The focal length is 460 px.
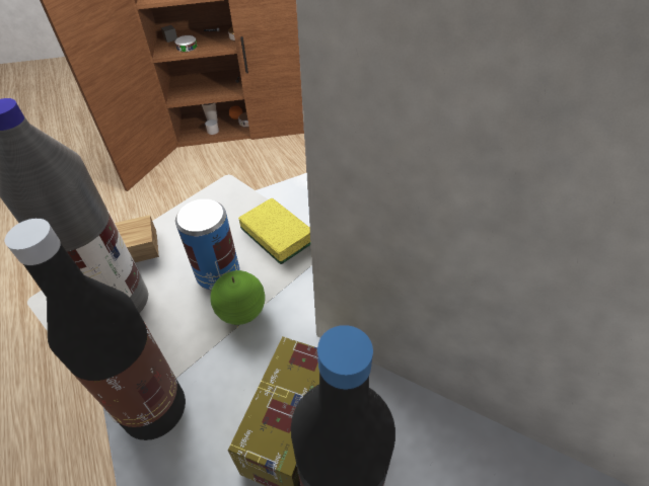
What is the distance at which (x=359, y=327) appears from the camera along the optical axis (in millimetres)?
529

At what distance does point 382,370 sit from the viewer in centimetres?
56.4

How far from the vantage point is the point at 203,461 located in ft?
1.62

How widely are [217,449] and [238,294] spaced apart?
17.8 centimetres

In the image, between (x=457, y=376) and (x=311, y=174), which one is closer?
(x=311, y=174)

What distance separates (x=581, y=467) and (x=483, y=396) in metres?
0.12

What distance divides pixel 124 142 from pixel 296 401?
1668 millimetres

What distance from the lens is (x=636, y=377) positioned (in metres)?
0.37

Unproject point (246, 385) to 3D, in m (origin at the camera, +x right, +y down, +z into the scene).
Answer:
(-0.095, 0.173, 0.552)

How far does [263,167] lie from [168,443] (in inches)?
63.25

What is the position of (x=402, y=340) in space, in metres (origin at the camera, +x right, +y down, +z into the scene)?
(0.084, 0.107, 0.503)

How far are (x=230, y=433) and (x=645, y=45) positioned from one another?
1.629 feet

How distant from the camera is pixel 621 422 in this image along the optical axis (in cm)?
41.8

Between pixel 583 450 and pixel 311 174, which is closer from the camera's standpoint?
pixel 311 174

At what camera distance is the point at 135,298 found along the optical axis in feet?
1.98

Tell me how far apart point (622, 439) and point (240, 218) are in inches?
21.11

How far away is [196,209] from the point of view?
23.04 inches

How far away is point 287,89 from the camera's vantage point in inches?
78.42

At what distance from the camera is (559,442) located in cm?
48.8

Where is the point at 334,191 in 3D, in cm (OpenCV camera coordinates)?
(0.8, -4.4, 39.6)
